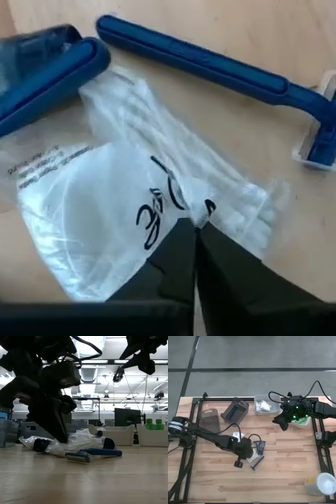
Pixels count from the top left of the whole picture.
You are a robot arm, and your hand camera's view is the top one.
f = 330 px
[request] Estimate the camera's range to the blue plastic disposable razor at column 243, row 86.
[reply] Roughly 5.2 inches.
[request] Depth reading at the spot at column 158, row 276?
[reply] 2.6 inches.
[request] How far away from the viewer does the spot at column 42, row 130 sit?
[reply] 5.3 inches from the camera.
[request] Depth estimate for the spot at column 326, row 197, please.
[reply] It's about 5.3 inches away.
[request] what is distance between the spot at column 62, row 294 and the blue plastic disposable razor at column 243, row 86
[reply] Somewhere around 4.3 inches.
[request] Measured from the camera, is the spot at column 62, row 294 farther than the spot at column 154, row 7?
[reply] No
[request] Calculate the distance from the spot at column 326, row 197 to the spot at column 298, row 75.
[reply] Roughly 2.1 inches in a straight line.
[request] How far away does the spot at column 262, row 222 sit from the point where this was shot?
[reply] 5.0 inches, roughly.
